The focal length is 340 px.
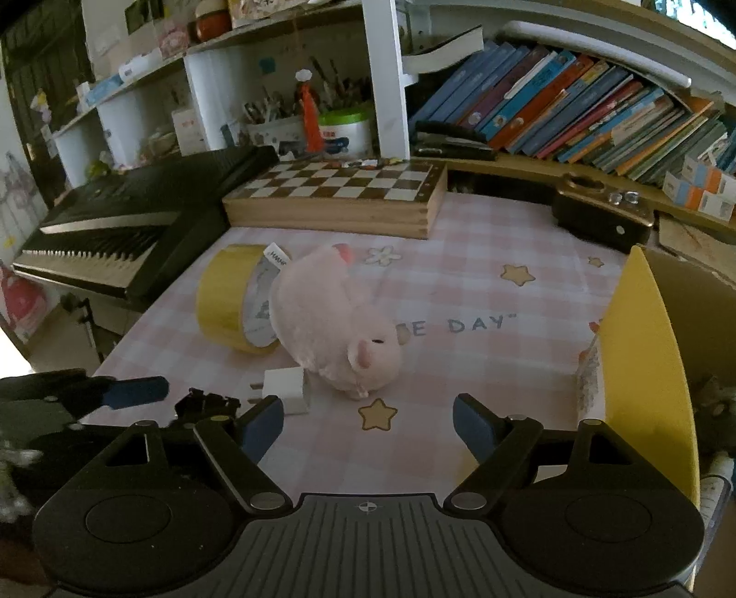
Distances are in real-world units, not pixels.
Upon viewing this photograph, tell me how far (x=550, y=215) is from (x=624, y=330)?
313 millimetres

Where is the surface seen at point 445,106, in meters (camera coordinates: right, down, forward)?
(0.120, -0.334, 0.458)

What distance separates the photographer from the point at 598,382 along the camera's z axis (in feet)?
0.567

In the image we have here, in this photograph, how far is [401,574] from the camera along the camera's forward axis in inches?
1.50

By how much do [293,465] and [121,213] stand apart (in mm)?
600

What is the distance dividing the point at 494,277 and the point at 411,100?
35.0 centimetres

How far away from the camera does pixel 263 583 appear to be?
0.036m

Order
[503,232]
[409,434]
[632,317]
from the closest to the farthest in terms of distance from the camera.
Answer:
[632,317] < [409,434] < [503,232]

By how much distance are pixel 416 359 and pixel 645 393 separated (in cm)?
17.0

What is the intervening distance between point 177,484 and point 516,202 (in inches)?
19.50

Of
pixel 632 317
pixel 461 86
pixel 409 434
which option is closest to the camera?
pixel 632 317

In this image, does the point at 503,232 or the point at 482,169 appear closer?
the point at 503,232

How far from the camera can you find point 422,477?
0.192m

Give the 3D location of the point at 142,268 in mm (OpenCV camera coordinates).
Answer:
(-305, -66, 386)

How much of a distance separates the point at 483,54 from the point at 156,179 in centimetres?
64.4

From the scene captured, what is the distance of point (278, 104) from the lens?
24.52 inches

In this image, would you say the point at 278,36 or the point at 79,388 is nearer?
the point at 79,388

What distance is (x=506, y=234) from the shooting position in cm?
37.5

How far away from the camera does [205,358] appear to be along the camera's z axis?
0.280 meters

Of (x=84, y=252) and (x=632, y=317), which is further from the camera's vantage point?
(x=84, y=252)

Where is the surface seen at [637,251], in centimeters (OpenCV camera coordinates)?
(14.7, -3.6, 14.4)

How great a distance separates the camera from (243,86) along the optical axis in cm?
63.8

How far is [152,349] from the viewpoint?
0.967ft
